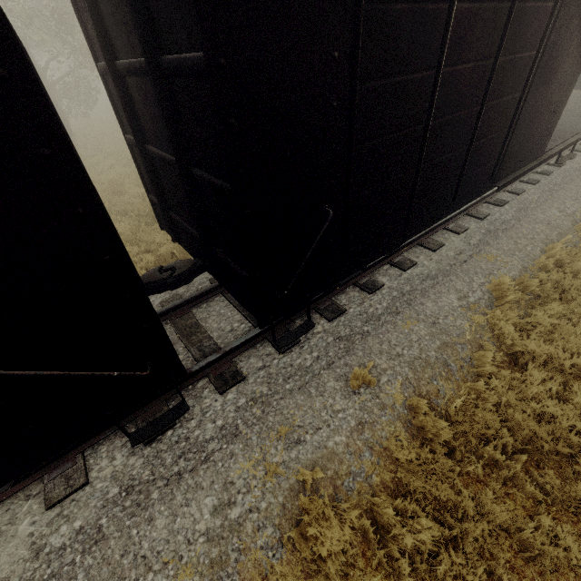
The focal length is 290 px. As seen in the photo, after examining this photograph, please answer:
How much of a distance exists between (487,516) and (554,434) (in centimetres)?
146

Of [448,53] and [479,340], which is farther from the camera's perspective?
[479,340]

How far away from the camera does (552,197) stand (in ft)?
26.9

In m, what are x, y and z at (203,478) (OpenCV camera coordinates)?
(-1.01, 2.19, 3.37)

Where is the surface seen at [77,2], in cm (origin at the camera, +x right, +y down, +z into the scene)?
(-254, -344, 346)

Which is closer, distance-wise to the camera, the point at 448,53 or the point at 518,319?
the point at 448,53

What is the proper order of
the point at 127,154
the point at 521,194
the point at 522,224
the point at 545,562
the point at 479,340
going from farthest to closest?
the point at 127,154
the point at 521,194
the point at 522,224
the point at 479,340
the point at 545,562

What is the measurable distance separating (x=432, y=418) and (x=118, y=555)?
383 cm

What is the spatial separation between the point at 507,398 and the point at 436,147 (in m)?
3.56

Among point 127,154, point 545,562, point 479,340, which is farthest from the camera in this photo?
point 127,154

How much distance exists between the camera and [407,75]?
289 cm

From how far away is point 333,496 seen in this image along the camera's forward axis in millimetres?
3334

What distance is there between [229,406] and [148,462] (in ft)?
3.55

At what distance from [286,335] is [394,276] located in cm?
305

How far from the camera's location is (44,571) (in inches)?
111

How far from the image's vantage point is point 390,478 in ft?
11.7

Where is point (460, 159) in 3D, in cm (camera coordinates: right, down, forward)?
(258, -199, 441)

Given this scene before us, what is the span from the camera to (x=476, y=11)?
3.08m

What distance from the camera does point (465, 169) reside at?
457 cm

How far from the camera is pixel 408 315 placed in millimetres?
5117

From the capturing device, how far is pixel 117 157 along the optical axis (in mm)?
15852

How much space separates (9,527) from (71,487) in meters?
0.60
